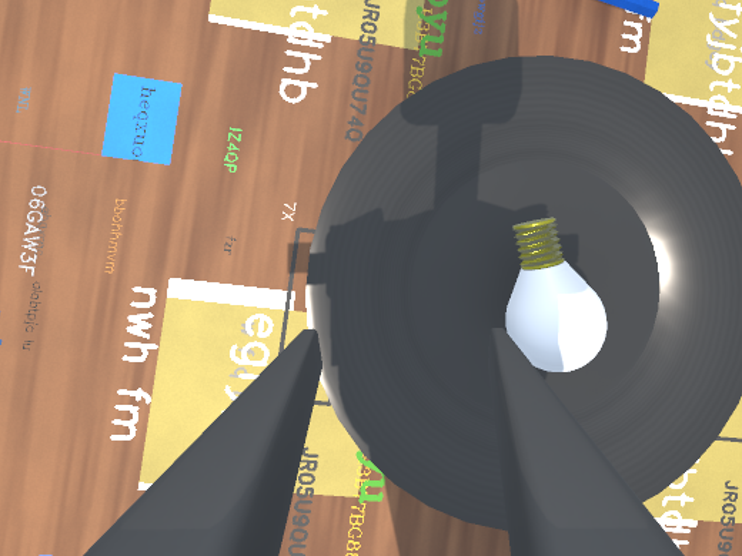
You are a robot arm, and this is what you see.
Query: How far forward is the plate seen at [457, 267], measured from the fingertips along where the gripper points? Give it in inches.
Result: 3.8 inches
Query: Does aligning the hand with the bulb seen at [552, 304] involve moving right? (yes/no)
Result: yes
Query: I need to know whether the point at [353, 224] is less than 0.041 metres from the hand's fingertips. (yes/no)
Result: no
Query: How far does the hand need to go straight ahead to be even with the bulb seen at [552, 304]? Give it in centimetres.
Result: 6.4 centimetres
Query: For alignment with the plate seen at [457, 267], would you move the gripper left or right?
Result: right
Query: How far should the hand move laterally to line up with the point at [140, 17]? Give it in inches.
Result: 4.3 inches to the left
